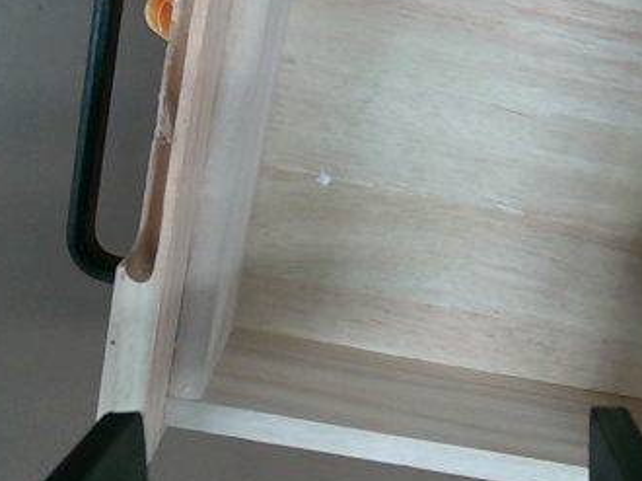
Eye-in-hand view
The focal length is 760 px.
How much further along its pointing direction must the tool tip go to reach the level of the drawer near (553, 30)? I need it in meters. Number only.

0.194

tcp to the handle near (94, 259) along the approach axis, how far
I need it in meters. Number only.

0.138

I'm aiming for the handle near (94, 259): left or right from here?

left

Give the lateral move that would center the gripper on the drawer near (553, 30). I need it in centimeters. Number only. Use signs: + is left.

-7.5

